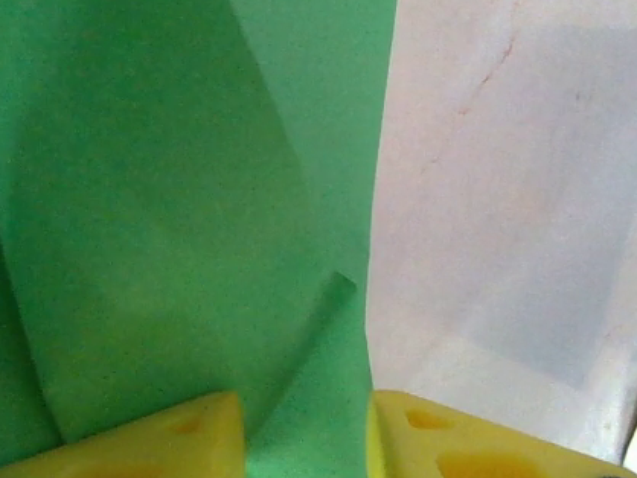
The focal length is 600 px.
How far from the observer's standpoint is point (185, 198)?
7.7 cm

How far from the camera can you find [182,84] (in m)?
0.07

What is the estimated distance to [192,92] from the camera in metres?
0.07

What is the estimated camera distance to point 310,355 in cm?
10.3

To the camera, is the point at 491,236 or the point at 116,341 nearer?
the point at 116,341

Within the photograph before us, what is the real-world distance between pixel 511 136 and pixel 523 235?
0.106ft

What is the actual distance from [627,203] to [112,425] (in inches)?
7.87

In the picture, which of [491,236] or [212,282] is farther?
[491,236]

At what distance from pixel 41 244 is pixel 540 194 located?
13.1cm

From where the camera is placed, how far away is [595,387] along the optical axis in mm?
261

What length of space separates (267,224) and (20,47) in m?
0.04

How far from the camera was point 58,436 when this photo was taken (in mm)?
74

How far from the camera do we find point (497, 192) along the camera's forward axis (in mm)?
142

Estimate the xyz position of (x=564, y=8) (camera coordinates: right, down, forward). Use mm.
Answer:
(58, -54, 139)

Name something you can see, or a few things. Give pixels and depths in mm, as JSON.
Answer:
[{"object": "paper", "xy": [105, 139], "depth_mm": 66}]

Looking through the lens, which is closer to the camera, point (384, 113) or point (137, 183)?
point (137, 183)

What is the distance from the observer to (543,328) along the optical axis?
19.2 centimetres

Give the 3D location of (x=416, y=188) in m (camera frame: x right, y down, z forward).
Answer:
(0.019, -0.010, 0.116)
